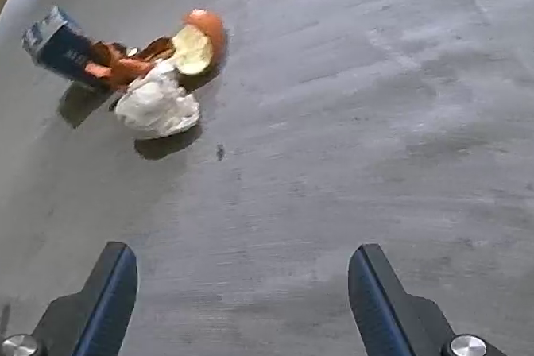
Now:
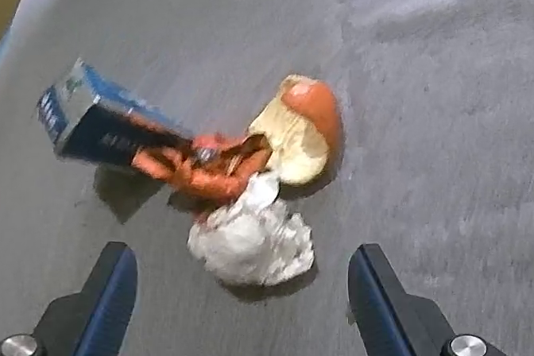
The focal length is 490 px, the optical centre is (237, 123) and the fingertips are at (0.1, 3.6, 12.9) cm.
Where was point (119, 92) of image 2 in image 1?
[81, 27]
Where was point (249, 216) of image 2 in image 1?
[154, 82]
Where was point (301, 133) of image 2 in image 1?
[201, 50]
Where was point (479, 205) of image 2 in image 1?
[308, 77]
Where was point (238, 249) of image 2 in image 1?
[145, 103]
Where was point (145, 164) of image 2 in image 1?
[93, 69]
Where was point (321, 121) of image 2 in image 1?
[209, 31]
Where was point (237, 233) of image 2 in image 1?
[145, 92]
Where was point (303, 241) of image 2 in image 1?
[191, 108]
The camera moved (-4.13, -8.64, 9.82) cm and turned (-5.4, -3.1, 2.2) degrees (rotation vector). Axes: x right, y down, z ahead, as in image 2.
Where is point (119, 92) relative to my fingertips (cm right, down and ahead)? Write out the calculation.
In image 1: (81, 27)
Lens distortion: small
Corrected for the turn = (81, 27) rotated by (5.4, 3.1, -2.2) degrees = (102, -14)
Shift in y = -14 - 92 = -106 px
Pixels from centre = -14 - 123 = -137 px
Depth = (focal length * move down - pixels from centre * move ahead) / shift = (490 * (-8.64) - (-137) * 9.82) / (-106) = (-4233.6 - (-1345.34)) / (-106) = -2888.26 / (-106) = 27.2 cm
Right of the camera: about -6.7 cm
Down from the camera: about -1.8 cm
From the fingertips = (right, down, depth) - fingertips = (-6.7, -1.8, 27.2) - (0.1, 3.6, 12.9) = (-6.8, -5.4, 14.3) cm
If I closed now, would that point be between the fingertips? no
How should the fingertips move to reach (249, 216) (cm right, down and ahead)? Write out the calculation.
In image 1: (154, 82)
Lens distortion: small
Corrected for the turn = (154, 82) rotated by (5.4, 3.1, -2.2) degrees = (178, 38)
Shift in y = 38 - 216 = -178 px
Pixels from centre = 38 - 123 = -85 px
Depth = (focal length * move down - pixels from centre * move ahead) / shift = (490 * (-8.64) - (-85) * 9.82) / (-178) = (-4233.6 - (-834.7)) / (-178) = -3398.9 / (-178) = 19.1 cm
Right of the camera = (x - centre x) * depth / focal length = (249 - 237) * 19.1 / 490 = 0.5 cm
Down from the camera = (y - centre y) * depth / focal length = (216 - 123) * 19.1 / 490 = 3.6 cm
From the fingertips = (right, down, depth) - fingertips = (0.5, 3.6, 19.1) - (0.1, 3.6, 12.9) = (0.4, 0.0, 6.2) cm
If I closed now, would that point be between the fingertips? no
